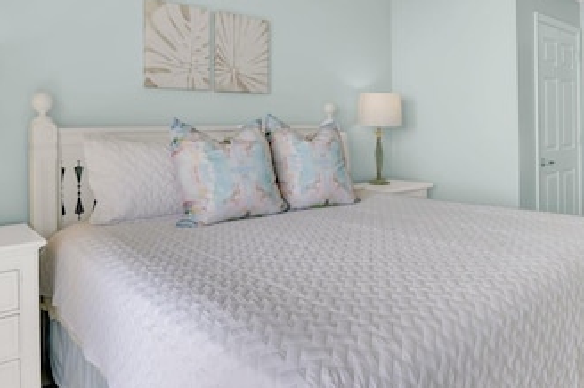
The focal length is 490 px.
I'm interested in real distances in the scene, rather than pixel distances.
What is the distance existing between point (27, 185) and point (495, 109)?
2940mm

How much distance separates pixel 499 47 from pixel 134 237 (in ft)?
8.97

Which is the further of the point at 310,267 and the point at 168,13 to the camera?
the point at 168,13

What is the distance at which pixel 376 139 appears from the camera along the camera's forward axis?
12.8 ft

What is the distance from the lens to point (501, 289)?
4.32ft

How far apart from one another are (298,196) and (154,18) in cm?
129

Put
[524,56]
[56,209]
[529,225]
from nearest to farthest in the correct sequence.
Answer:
1. [529,225]
2. [56,209]
3. [524,56]

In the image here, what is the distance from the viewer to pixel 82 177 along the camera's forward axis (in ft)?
8.35

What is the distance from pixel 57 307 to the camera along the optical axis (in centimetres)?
214

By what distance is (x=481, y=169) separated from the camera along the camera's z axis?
3.54 metres

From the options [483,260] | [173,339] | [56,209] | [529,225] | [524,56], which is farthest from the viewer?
[524,56]

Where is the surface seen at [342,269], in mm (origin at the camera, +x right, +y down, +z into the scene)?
(163, 221, 1525)

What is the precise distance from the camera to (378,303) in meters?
1.24

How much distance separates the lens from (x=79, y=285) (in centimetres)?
190

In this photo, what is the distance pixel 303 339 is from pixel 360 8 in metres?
3.28

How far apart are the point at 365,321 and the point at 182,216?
1420 mm

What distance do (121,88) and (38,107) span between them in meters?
0.44

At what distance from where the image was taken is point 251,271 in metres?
1.55

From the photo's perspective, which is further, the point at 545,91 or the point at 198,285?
the point at 545,91

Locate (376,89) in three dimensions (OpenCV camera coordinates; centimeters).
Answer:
(72, -89, 396)

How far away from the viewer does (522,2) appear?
3.22 meters

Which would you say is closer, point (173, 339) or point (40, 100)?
point (173, 339)

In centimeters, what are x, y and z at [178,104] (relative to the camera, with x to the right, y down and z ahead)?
(-65, -54, 288)
